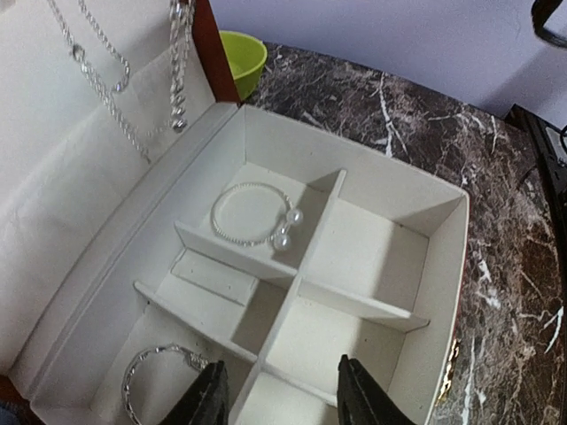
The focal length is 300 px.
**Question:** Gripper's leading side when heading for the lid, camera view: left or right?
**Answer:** left

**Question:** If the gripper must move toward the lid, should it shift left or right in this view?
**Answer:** left

